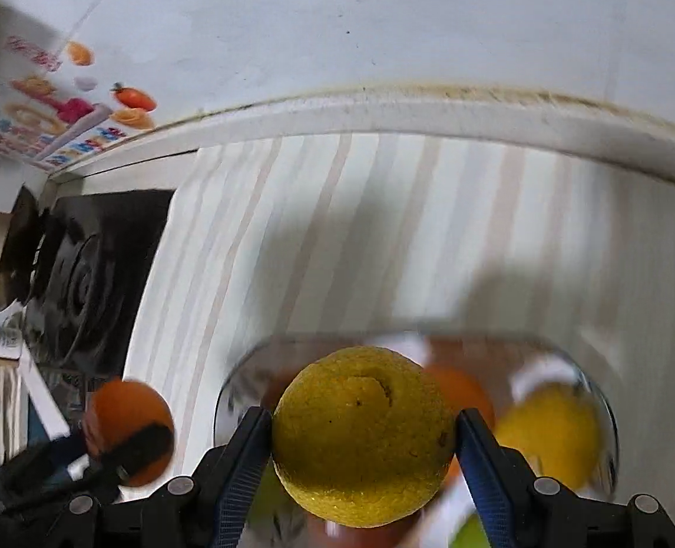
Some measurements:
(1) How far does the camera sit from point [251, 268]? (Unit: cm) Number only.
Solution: 31.8
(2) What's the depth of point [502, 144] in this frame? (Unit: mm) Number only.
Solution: 237
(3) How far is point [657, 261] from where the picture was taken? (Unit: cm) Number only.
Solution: 16.6
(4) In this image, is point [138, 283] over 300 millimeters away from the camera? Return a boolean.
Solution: true
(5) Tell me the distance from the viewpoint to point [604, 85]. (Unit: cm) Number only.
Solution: 15.0
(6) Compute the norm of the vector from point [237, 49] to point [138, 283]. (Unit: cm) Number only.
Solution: 30.5
